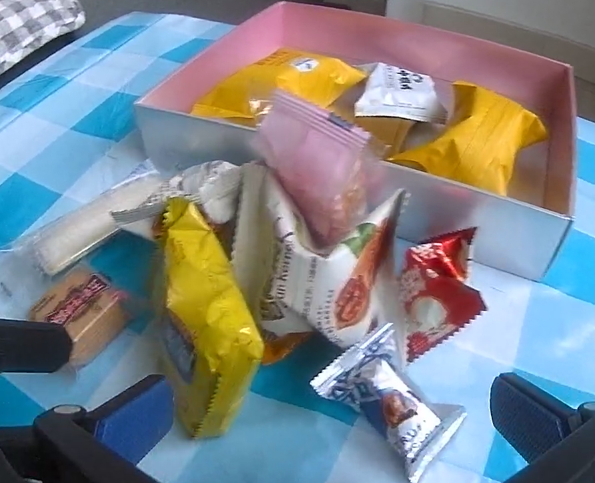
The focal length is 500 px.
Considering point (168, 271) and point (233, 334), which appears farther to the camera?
point (168, 271)

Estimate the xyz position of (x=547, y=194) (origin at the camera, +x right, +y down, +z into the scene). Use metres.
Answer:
(0.150, -0.030, 0.272)

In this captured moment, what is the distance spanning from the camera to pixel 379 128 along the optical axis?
31.0 cm

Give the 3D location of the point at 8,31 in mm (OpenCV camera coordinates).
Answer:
(-284, -206, 393)

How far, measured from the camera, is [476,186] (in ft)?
0.791

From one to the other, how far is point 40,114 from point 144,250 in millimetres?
195

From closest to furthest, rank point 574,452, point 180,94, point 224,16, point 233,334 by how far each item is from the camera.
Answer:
1. point 574,452
2. point 233,334
3. point 180,94
4. point 224,16

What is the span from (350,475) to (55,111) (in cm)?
34.4

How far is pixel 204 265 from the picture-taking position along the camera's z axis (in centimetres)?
18.9

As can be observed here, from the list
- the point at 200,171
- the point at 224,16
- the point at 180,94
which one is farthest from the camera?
the point at 224,16

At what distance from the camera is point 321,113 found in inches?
6.86

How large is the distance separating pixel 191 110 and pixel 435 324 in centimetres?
22.9

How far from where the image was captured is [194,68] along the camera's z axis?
0.324m

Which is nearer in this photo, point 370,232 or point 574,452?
point 574,452

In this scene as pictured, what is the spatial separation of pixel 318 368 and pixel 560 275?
14.1 centimetres

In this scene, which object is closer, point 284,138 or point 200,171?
point 284,138

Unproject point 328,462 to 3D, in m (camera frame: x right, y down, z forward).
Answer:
(0.011, 0.085, 0.177)

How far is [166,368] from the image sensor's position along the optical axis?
210 millimetres

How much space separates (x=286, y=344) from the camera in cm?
20.7

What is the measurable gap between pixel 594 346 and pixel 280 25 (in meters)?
0.352

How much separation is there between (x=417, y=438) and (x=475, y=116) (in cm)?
17.6

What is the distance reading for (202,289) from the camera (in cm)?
18.1

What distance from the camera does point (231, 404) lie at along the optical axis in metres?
0.172
